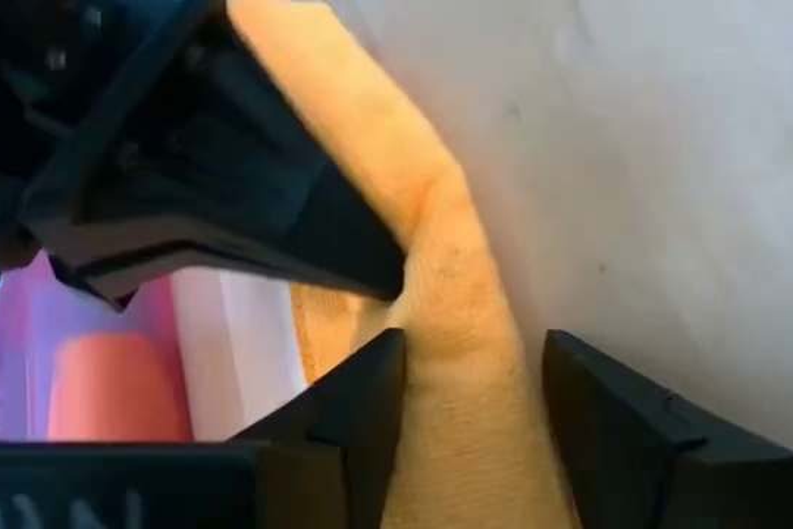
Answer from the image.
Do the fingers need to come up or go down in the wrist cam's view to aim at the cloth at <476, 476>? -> Down.
